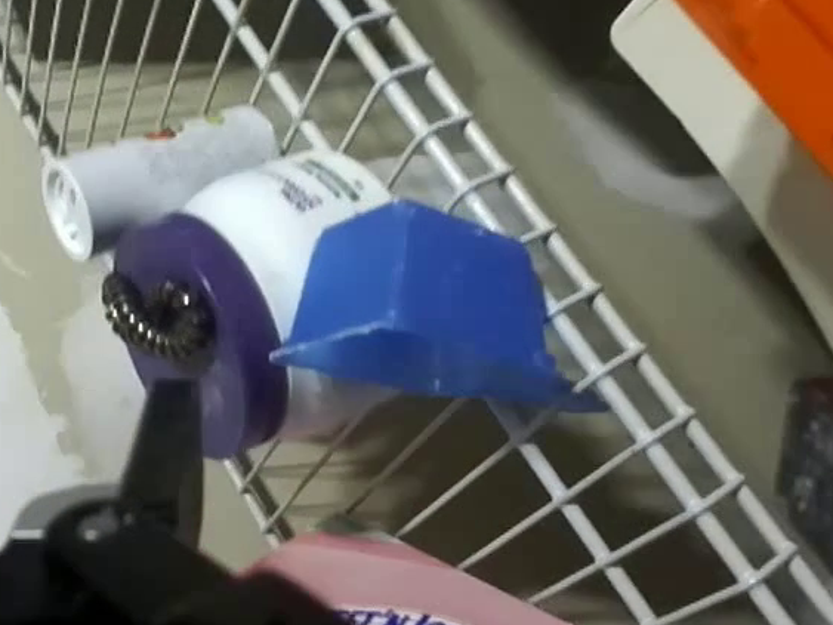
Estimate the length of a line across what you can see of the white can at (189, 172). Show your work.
Actual span ≈ 9.4 cm
Endpoints: (49, 215), (276, 146)
Apparent span = √((276 − 49)² + (215 − 146)²) = 237 px
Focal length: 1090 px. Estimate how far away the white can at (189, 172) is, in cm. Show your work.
Depth = focal length × actual span ÷ apparent span = 1090 × 9.4 ÷ 237 = 43.2 cm
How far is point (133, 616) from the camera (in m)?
0.099
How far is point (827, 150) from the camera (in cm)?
29.0
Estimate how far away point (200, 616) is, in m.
0.093
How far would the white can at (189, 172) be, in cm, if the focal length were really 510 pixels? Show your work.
Depth = focal length × actual span ÷ apparent span = 510 × 9.4 ÷ 237 = 20.2 cm
